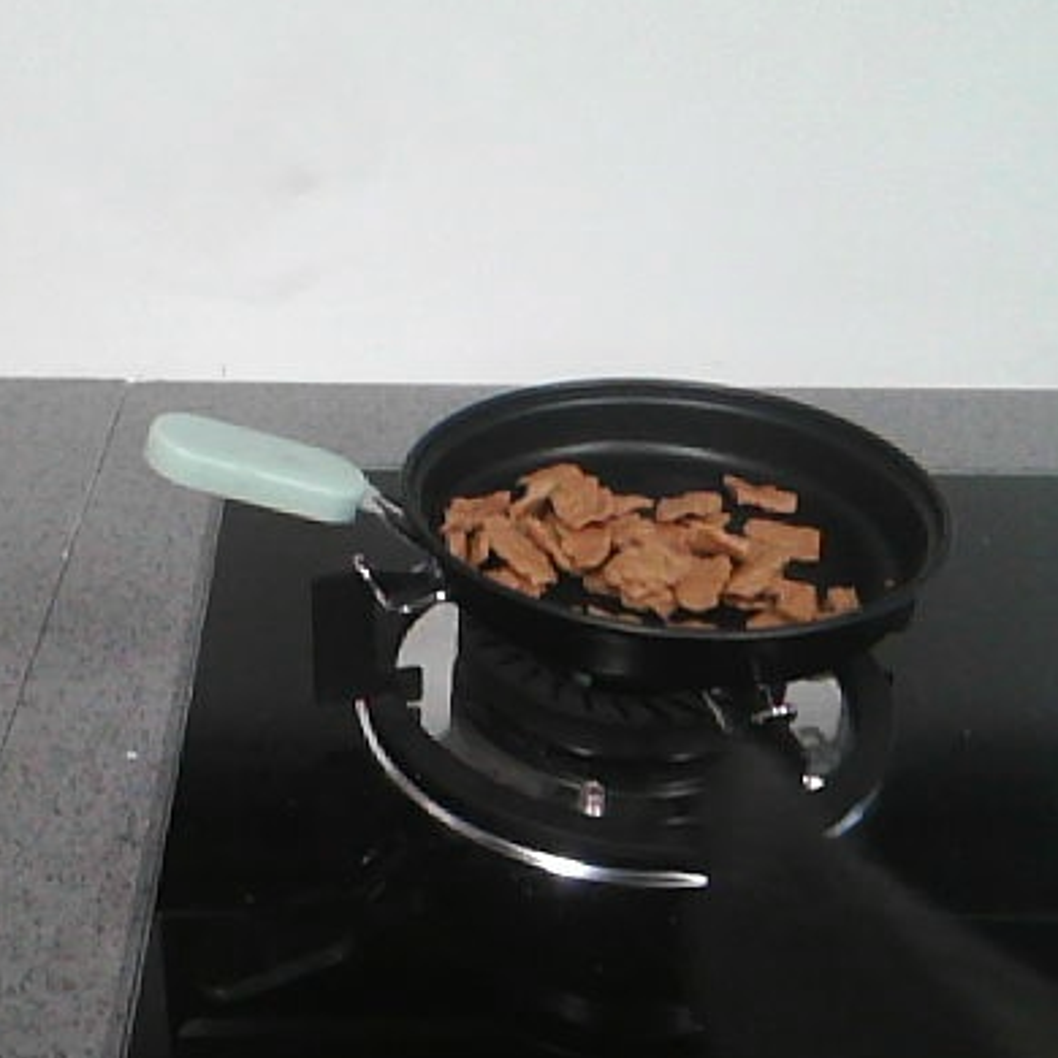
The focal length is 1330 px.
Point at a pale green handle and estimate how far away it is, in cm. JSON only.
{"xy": [210, 454], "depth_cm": 37.1}
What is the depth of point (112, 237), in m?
0.655
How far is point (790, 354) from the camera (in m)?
0.691
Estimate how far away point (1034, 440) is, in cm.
64.9
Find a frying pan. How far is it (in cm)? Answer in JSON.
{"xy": [655, 438], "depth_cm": 48.5}
